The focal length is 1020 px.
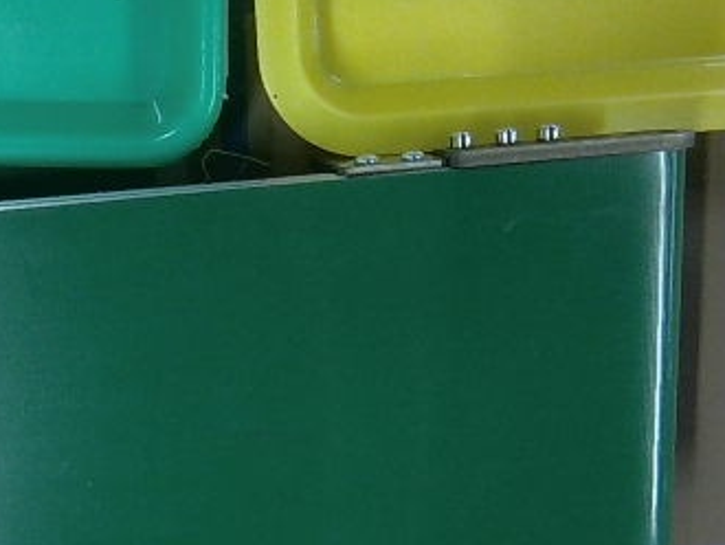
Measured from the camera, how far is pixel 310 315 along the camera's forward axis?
13.06 inches

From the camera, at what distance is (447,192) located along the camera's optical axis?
1.089 feet

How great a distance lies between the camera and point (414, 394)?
0.342 metres

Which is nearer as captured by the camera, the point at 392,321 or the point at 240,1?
the point at 392,321

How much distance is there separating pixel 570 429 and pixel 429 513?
0.056m

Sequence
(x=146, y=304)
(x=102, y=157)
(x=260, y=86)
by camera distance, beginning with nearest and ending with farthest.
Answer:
(x=146, y=304) → (x=102, y=157) → (x=260, y=86)

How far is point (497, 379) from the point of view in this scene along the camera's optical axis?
0.346 m

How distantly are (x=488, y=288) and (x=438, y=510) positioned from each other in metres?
0.079

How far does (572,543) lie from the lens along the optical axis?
1.182ft

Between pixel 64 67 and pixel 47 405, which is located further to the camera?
pixel 64 67

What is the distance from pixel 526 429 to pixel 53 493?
0.530 feet

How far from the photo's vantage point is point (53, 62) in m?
0.365

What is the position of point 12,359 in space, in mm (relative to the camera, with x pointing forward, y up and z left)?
(319, -28, 113)

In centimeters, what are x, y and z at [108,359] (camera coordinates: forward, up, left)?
(32.3, -2.8, 8.2)

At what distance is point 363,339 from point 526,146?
0.262ft

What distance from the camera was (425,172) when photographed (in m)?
0.330

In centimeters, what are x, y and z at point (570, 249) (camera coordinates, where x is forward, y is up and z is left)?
(34.2, 0.7, -6.7)

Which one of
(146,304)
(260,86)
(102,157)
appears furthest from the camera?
(260,86)

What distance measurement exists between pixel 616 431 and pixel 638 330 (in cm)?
3.6

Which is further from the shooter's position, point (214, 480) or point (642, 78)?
point (642, 78)

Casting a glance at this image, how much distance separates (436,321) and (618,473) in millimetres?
86

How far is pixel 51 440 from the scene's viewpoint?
32.5 centimetres

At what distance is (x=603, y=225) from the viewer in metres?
0.343
